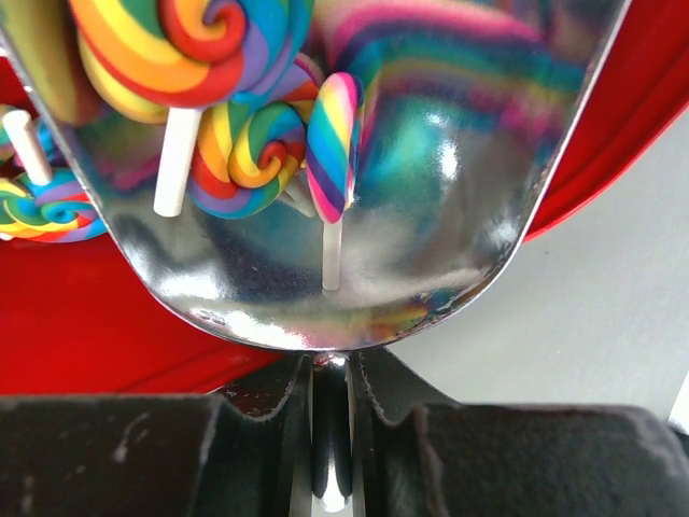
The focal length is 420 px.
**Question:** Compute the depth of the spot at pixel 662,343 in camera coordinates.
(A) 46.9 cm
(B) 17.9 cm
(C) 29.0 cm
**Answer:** (C) 29.0 cm

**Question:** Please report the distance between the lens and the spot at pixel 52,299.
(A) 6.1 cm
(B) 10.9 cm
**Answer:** (B) 10.9 cm

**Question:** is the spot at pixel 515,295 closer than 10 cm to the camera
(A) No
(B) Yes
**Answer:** (A) No

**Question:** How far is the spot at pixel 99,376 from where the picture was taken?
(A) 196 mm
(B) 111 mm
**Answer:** (B) 111 mm

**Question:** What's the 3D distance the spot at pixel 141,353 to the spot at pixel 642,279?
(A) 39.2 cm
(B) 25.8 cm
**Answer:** (B) 25.8 cm

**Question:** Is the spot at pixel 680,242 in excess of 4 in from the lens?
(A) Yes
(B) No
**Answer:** (A) Yes

